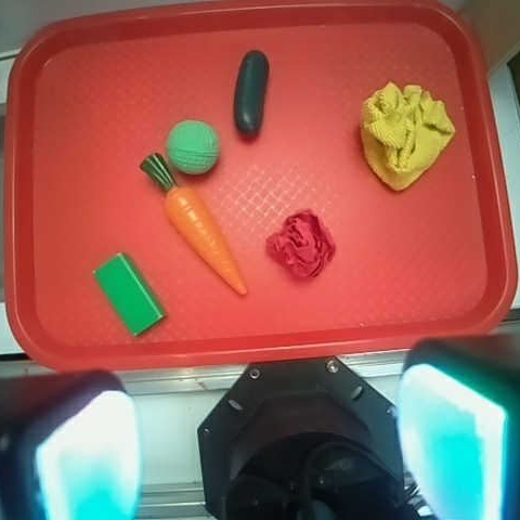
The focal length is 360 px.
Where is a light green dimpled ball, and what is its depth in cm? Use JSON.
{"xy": [193, 146], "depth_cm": 26.1}
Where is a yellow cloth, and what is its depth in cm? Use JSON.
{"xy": [407, 133], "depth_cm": 25.4}
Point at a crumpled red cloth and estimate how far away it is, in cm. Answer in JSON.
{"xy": [301, 244], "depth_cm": 24.4}
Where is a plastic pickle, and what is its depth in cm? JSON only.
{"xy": [251, 91], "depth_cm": 27.6}
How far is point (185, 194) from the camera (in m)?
0.268
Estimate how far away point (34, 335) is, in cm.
26.7
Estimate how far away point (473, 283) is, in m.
0.287
